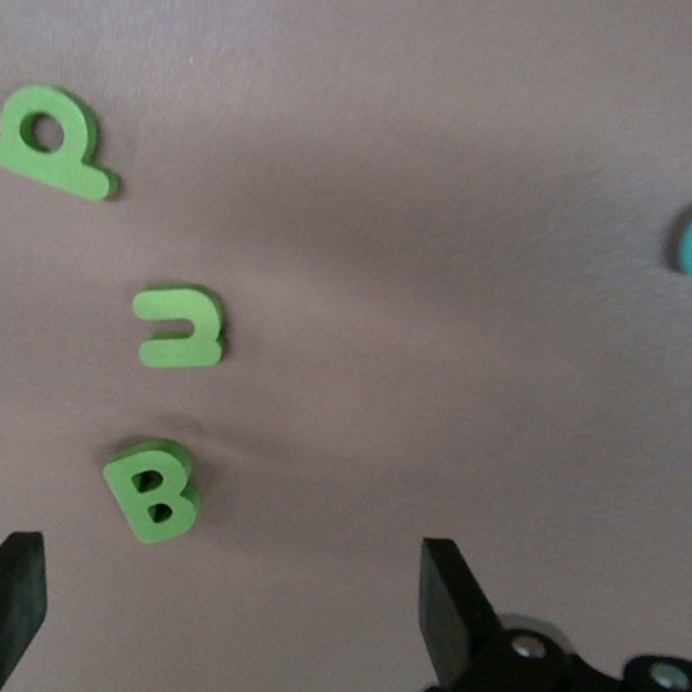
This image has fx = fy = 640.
Would the hand remain short of the green letter located at column 149, row 472 following a 0.076 m forward move along its axis? Reply YES or NO.
NO
In the tool frame, what is the left/right and up/down move toward the green letter located at column 149, row 472, in m? No need to be exact.
left 0.03 m and up 0.01 m
